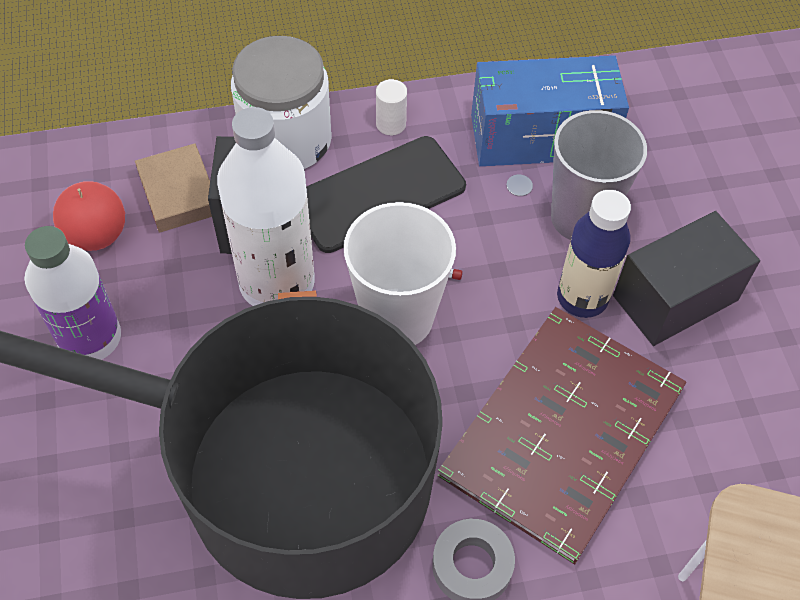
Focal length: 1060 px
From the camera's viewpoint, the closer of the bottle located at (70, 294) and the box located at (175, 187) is the bottle.
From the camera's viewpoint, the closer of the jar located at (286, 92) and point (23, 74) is the jar located at (286, 92).
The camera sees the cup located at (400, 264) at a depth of 91 centimeters.
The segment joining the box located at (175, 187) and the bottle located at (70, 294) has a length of 19 centimeters.
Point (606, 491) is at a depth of 84 centimeters.
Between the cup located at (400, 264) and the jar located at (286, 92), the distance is 18 centimeters.
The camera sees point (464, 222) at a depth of 98 centimeters.
